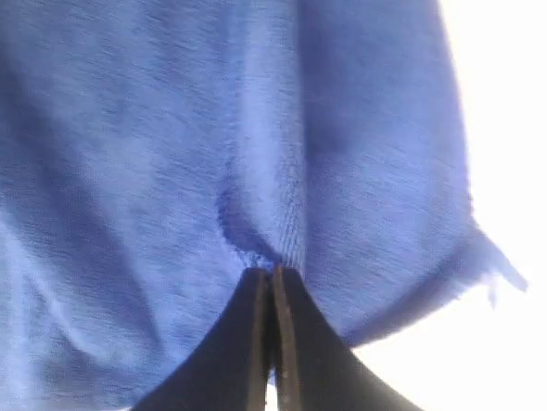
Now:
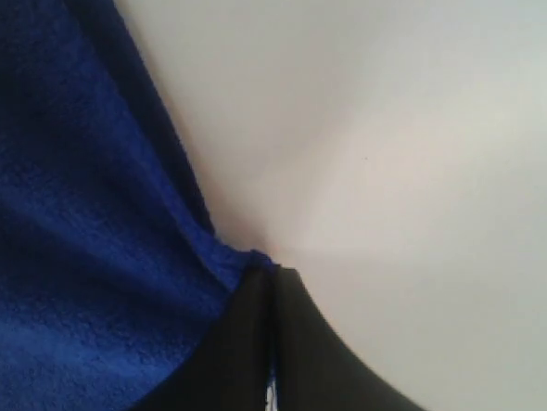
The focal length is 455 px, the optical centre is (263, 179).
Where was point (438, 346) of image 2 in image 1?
out of view
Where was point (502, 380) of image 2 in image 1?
out of view
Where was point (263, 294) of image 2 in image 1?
on the gripper
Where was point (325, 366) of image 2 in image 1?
on the gripper
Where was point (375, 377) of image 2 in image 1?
on the gripper
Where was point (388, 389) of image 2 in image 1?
on the gripper
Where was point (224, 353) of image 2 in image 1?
on the gripper
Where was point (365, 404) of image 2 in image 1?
on the gripper
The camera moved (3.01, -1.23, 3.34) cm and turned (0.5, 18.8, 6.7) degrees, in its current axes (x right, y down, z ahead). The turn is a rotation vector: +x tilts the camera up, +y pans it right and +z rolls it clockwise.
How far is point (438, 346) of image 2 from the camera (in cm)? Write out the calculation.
In image 1: out of view, so can't triangulate
Depth by eye: about 19.6 cm
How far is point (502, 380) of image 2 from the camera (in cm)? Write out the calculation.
In image 1: out of view, so can't triangulate
Depth by eye: about 20.2 cm
